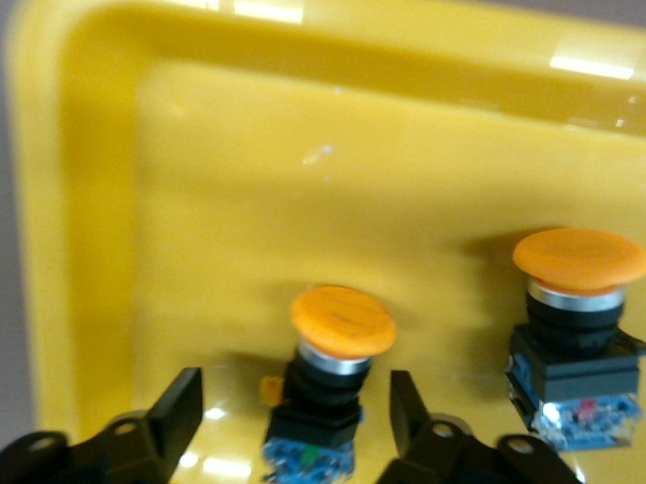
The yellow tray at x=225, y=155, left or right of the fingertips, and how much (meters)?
0.027 m to the left
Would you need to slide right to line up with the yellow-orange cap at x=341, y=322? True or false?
true
